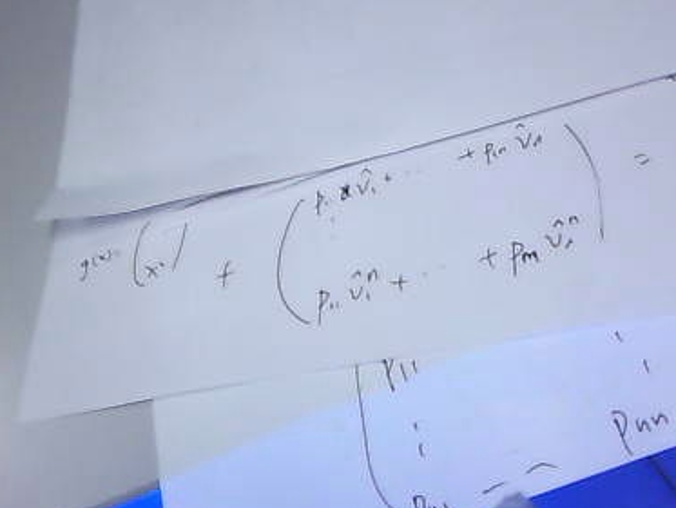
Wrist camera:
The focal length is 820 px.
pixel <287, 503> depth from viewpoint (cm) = 18.7
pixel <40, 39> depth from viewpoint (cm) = 31.0
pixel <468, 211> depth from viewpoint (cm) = 21.3
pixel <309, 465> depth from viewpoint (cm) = 19.0
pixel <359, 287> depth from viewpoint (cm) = 21.0
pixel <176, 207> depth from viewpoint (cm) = 24.4
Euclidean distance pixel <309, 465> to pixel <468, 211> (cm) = 7.5
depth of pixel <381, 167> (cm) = 22.9
